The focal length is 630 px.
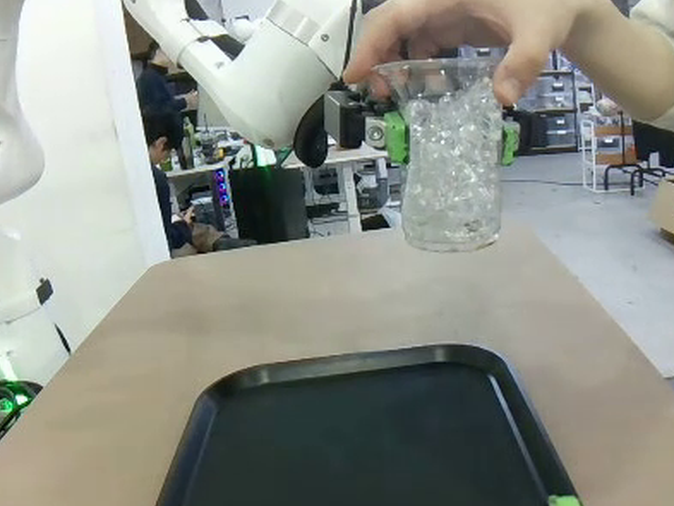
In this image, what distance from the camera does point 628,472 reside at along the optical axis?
1.106 feet

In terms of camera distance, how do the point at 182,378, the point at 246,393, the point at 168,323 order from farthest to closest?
the point at 168,323 > the point at 182,378 > the point at 246,393

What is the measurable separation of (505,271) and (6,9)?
2.279ft

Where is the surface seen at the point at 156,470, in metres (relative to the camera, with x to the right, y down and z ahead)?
(-0.131, 0.156, 0.422)

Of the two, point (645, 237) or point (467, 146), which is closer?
point (467, 146)

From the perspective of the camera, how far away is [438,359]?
1.679 feet

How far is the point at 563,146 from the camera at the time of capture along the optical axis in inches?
228.99

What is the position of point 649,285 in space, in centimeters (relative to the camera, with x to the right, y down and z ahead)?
(152.9, 12.5, 280.9)

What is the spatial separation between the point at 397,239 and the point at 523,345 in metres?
0.418

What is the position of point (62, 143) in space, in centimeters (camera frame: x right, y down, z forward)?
(-83.6, -35.5, 178.6)

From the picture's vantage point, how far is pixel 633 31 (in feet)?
1.248

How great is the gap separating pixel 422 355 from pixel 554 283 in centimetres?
21.4

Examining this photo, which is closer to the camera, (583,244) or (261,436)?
(261,436)

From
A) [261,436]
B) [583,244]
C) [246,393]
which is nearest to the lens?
[261,436]

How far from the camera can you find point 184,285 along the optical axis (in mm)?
856

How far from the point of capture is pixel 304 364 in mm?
524

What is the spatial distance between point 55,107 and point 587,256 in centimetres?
278.0

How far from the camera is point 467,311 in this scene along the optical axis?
615 millimetres

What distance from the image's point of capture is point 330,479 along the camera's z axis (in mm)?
385

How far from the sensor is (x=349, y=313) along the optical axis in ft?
2.161

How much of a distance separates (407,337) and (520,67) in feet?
1.002

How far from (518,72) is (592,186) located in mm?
4843
